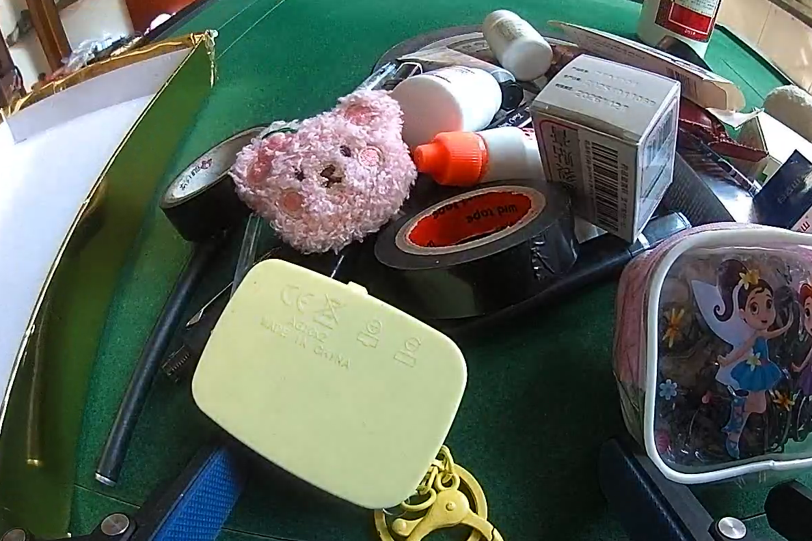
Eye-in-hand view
In this photo, which edge of the black tape roll at (471,253) faces toward the pink plush bear at (327,179): right or left?
(A) right (B) left
Answer: B
If you're looking at the black tape roll at (471,253) in the image and want to look at the pink cartoon pouch at (749,336) next, which way do you shift your gaze, left or right?
(A) right (B) left
Answer: A
Cropping in from just one edge, from which edge, bottom or top, would the pink cartoon pouch at (749,336) survive longer than the black tape roll at (471,253)?
(A) top (B) bottom
Answer: A
On a centred gripper, which side is a bumper pad against the pink cartoon pouch at (749,336) least needed, left or right?
(A) left (B) right
Answer: A
